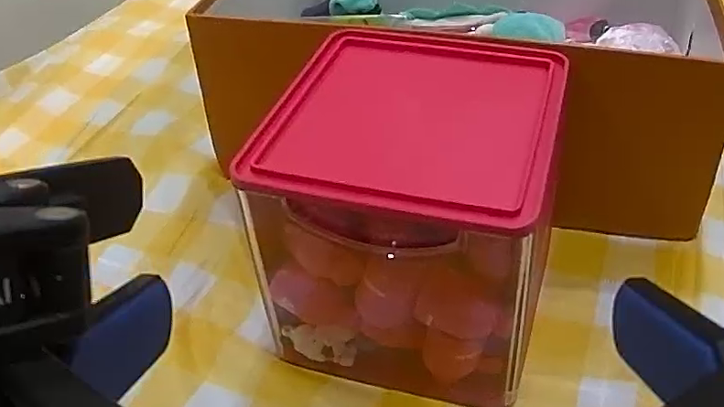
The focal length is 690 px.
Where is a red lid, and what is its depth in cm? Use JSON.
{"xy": [443, 128], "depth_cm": 26.2}
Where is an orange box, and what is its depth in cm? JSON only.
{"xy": [646, 120], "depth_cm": 31.2}
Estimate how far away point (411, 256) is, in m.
0.238
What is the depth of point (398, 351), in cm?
27.2
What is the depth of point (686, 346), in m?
0.106
